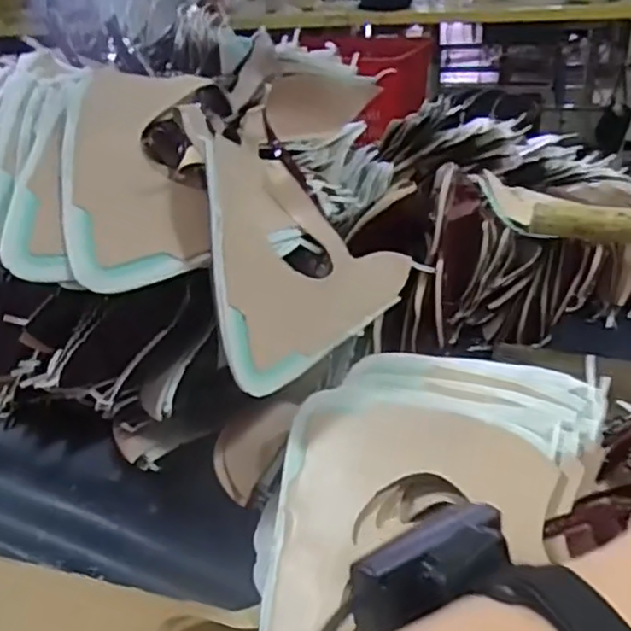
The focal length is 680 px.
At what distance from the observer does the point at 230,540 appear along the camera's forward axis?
442 mm

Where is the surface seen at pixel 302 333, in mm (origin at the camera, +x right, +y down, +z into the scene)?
(-9, 12, 470)

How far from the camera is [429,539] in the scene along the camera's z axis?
266 millimetres

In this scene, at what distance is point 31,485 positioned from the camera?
509mm

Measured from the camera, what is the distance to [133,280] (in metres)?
0.441

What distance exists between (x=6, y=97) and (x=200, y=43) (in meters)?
0.170

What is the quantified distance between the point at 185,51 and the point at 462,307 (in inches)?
13.23

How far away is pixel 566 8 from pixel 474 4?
310 mm

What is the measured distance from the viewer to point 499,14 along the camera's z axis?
2427 mm

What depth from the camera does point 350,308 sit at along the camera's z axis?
505mm

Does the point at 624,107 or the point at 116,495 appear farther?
the point at 624,107

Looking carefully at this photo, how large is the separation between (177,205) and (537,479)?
283 mm

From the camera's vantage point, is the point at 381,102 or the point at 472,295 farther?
the point at 381,102

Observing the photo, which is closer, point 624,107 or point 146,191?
point 146,191

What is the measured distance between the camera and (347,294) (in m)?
0.501

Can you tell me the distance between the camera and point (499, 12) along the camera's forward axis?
2427mm

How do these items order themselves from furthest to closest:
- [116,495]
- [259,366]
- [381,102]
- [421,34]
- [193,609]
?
[421,34], [381,102], [116,495], [259,366], [193,609]

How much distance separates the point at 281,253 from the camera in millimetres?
476

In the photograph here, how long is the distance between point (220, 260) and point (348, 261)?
10.9cm

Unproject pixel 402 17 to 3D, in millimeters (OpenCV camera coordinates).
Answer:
(304, -1039, 2380)

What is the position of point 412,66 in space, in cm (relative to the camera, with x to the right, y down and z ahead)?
(34.5, -88.4, 242.0)

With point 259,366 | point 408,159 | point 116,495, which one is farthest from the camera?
point 408,159

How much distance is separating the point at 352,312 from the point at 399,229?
27.3 centimetres
